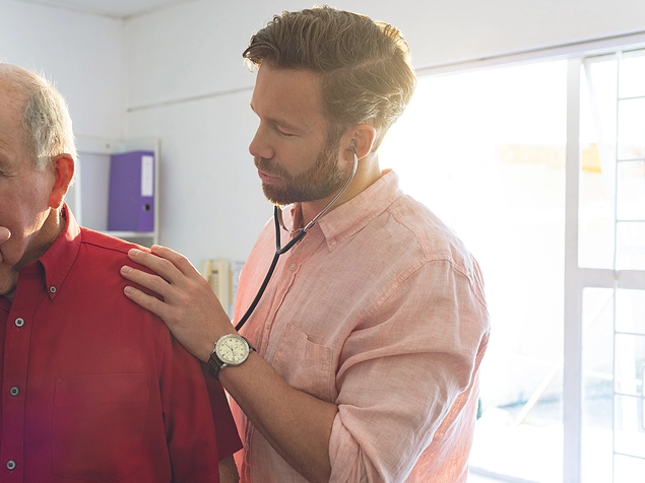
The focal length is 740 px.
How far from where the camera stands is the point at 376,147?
59.4 inches

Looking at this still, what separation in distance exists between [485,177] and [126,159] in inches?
88.6

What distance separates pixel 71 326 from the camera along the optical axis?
4.22 ft

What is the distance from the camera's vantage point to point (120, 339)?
1.29m

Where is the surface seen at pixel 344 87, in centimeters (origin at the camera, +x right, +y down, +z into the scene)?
(4, -29, 139)

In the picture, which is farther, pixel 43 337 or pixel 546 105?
pixel 546 105

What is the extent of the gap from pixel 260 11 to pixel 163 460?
2.99 meters

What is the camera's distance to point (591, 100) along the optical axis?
2980 millimetres

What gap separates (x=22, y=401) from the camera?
122 cm

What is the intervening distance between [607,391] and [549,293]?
128cm

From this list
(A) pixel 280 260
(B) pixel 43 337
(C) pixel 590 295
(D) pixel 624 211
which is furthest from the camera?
(C) pixel 590 295

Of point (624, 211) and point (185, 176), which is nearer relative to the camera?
point (624, 211)

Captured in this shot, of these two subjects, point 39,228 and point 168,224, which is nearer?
point 39,228

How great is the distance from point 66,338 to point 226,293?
8.77ft

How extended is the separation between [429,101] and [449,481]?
7.91ft

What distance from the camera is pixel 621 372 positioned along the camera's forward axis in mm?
2917

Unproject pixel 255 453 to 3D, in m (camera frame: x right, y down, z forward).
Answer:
(-0.13, 0.42, 1.45)

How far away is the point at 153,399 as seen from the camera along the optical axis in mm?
1276

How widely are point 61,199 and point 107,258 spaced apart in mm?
141

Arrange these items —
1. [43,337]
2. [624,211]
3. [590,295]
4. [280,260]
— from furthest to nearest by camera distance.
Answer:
[590,295], [624,211], [280,260], [43,337]

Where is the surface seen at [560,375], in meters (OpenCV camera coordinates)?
(1.69, 0.96, 5.35)

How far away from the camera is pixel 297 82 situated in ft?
4.54

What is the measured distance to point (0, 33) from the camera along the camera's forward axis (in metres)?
4.01
